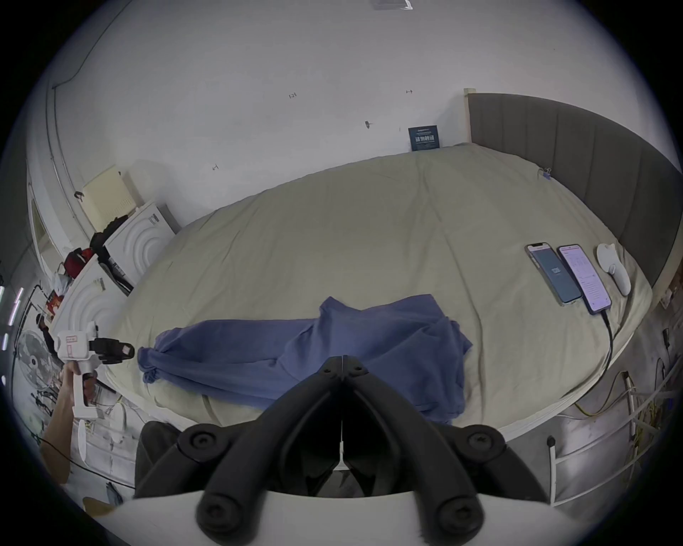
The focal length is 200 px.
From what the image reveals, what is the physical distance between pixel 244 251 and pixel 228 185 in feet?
2.990

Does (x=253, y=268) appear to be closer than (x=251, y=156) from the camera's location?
Yes

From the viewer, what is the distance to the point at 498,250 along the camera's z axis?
1.017 ft

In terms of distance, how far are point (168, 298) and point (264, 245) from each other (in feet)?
1.341

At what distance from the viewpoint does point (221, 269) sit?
1.728ft

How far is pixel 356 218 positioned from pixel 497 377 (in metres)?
0.449

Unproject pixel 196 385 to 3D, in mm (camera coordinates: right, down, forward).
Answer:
(-272, 210, 275)

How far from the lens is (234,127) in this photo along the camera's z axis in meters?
0.878

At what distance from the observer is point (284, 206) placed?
722mm

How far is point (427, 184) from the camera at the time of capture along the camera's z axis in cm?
54.2

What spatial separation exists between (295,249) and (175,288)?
1.590ft

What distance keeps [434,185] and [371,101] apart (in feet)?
2.371

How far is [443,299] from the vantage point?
11.17 inches

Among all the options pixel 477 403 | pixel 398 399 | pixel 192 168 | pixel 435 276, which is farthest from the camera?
pixel 192 168

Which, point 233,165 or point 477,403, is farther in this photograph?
point 233,165

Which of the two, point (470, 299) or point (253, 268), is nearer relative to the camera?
point (470, 299)

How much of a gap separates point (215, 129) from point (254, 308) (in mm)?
1216

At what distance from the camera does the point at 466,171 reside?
551 millimetres

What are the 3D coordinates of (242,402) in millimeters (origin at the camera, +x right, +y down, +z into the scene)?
(-156, 204, 249)

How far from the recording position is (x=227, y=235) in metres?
0.694

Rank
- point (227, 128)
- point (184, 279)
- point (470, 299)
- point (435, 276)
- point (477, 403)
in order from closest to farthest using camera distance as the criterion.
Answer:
point (477, 403)
point (470, 299)
point (435, 276)
point (184, 279)
point (227, 128)

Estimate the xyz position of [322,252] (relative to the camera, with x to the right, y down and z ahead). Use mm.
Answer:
(-43, -45, 443)

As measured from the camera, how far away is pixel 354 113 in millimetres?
865
